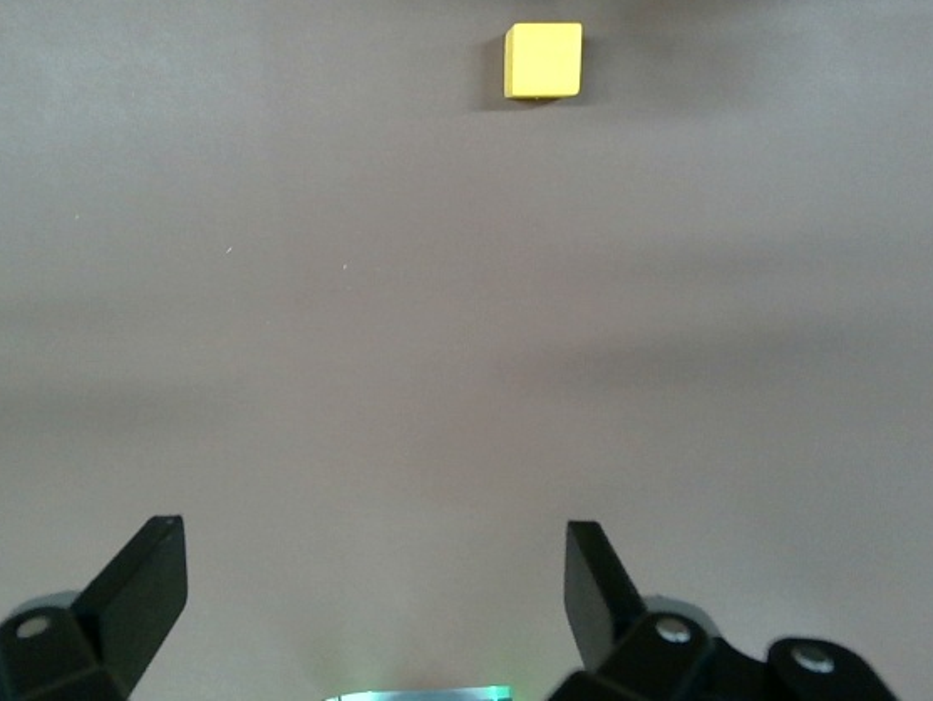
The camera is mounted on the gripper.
<question>Give the horizontal offset in the image from the fingertips to the yellow block at (541, 47). [inches] Number only. Positive means right.</question>
<answer>+3.9</answer>
<question>how far do I still have to push forward to be even with the yellow block at (541, 47)
[inches] Number only.</question>
<answer>12.9</answer>
<question>in gripper frame, up/down to the yellow block at (541, 47)? [inches] Number only. Use signs: + is down.</question>
<answer>-8.1</answer>
